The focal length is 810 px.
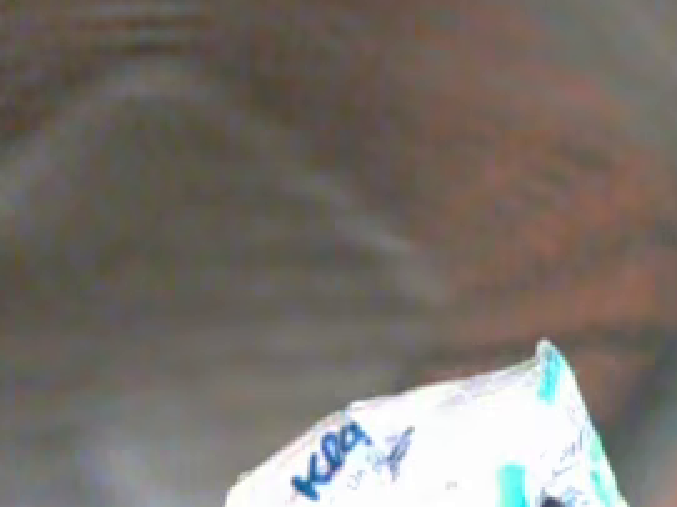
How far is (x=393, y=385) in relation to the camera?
428 mm

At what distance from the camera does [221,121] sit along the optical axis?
448 mm

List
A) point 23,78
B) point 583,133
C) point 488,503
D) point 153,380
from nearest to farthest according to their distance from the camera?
point 488,503 → point 153,380 → point 23,78 → point 583,133

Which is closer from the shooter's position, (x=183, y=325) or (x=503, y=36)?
(x=183, y=325)

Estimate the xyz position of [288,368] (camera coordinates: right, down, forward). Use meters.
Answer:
(-0.023, 0.058, 0.426)

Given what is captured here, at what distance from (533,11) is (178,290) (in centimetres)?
29.2

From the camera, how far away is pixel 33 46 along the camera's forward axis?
18.11 inches

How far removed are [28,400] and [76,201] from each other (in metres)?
0.098

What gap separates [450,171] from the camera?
18.92 inches

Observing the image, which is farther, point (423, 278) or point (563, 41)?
point (563, 41)

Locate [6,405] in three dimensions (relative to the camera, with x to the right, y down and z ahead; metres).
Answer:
(-0.151, 0.071, 0.411)

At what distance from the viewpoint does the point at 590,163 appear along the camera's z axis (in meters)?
0.510

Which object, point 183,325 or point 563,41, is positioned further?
point 563,41

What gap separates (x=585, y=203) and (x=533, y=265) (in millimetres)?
58

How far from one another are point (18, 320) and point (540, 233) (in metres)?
0.288

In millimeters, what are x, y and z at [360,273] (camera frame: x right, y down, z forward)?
(14, 11, 438)

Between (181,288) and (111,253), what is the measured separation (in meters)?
0.037

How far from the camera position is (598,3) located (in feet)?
1.756

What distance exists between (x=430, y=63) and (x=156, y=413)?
258 millimetres

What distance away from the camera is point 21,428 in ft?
1.346

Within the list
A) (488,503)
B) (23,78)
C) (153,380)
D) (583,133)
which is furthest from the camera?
(583,133)

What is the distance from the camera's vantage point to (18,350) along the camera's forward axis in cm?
41.6

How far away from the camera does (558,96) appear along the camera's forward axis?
1.695ft
